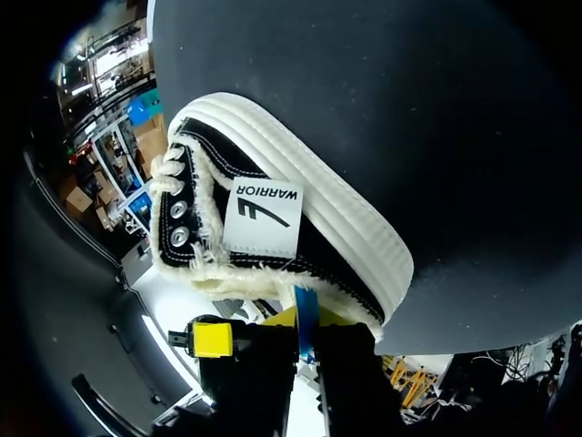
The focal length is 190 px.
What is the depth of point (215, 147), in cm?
10.3
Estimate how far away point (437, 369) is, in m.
1.634
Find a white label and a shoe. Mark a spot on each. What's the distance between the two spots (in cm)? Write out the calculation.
White label: pixel (264, 209), depth ≈ 8.7 cm
Shoe: pixel (352, 259), depth ≈ 9.1 cm
Difference in the image plane ≈ 4.8 cm
Depth difference = 9.1 − 8.7 = 0.4 cm
Total distance = √(difference in the image plane² + depth difference²) = √(4.8² + 0.4²) = 4.8 cm
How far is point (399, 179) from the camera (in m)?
0.081
